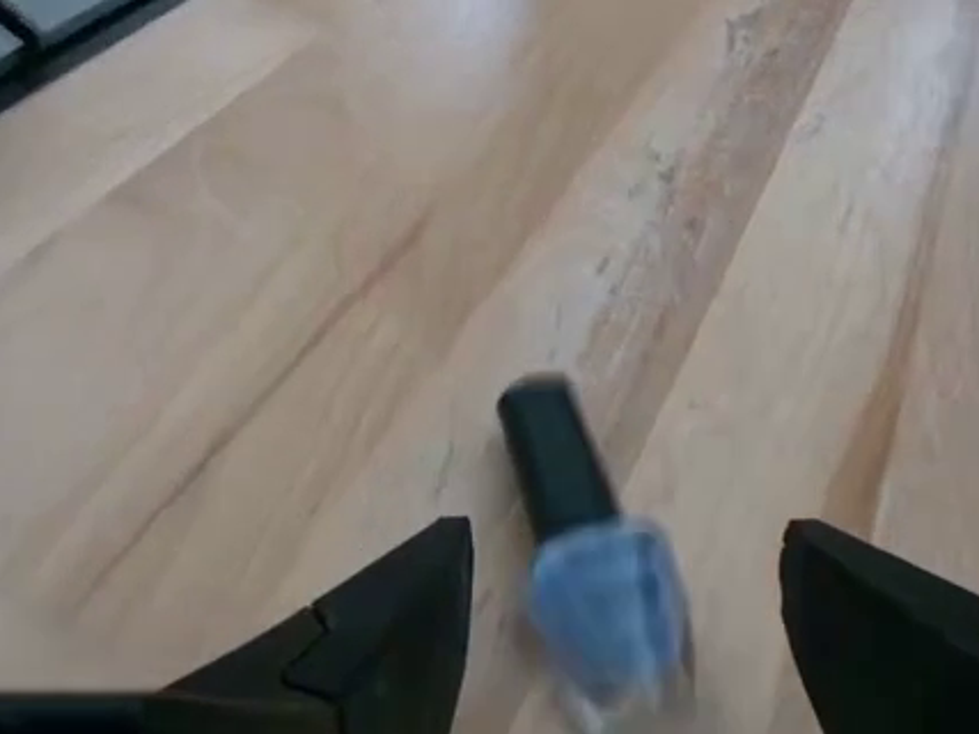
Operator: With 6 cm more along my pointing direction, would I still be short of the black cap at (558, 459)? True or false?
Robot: false
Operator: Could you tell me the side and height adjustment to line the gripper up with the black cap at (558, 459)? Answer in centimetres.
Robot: left by 0.9, up by 0.2
